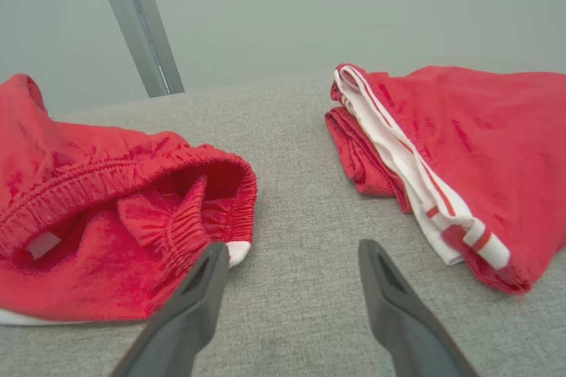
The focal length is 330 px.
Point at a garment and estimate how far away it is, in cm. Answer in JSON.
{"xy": [87, 208], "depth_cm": 15.3}
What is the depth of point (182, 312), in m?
0.08
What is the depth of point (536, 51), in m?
0.65
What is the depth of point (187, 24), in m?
0.58
